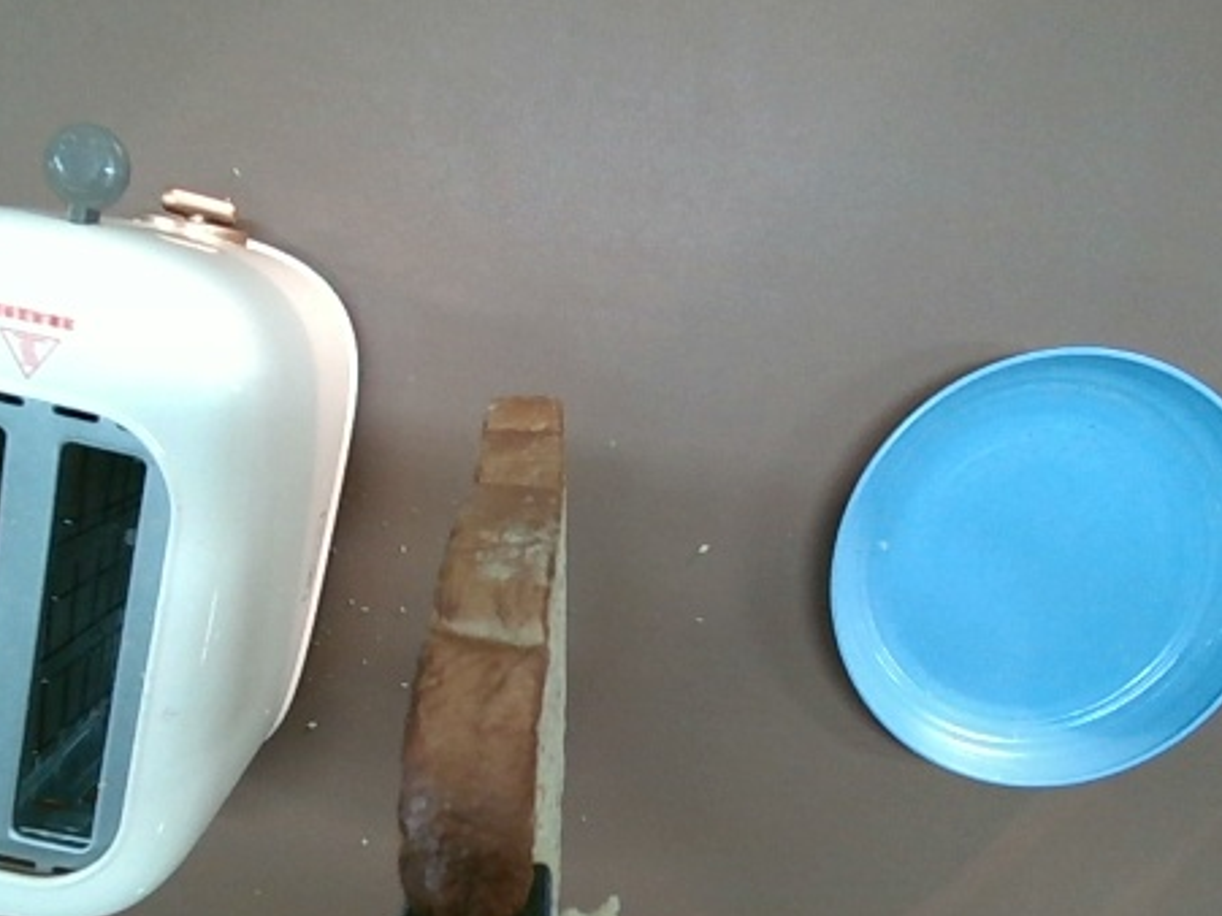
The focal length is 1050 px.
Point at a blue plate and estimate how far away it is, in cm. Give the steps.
Position in the image: (1060, 548)
Edge pixels: (1058, 350), (1058, 784)
Span in pixels = 784 - 350 = 434 px
Physical span ≈ 19.9 cm
Depth = focal length · physical span / span in pixels = 1050 · 19.9 / 434 = 48.1 cm
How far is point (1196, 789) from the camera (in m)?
0.510
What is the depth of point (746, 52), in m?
0.431
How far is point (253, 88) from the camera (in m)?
0.432
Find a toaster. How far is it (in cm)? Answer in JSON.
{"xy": [60, 513], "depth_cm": 31.4}
